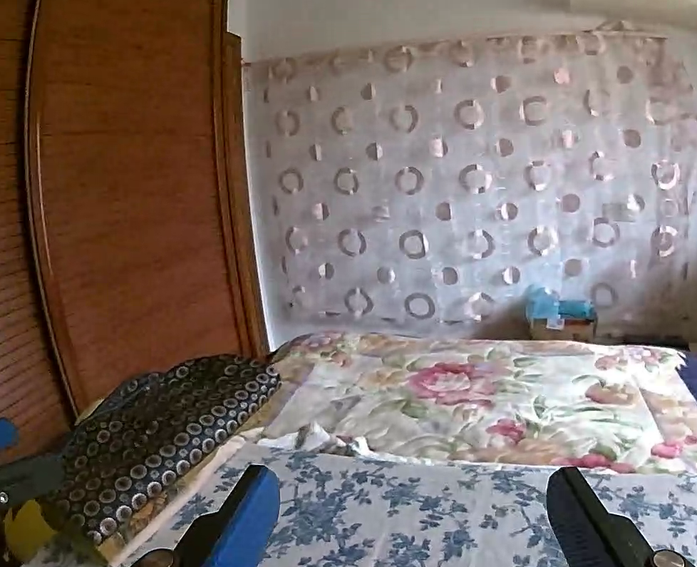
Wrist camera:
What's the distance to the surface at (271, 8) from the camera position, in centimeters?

211.1 cm, roughly.

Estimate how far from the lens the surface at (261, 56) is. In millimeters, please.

Around 2177 mm.

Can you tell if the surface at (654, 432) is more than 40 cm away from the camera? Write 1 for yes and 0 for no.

1

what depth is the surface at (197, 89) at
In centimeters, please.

It's roughly 119.7 cm from the lens.

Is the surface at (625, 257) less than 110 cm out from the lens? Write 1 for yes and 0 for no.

0

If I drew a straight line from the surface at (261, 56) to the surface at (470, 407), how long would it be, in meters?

Roughly 2.090 m in a straight line.

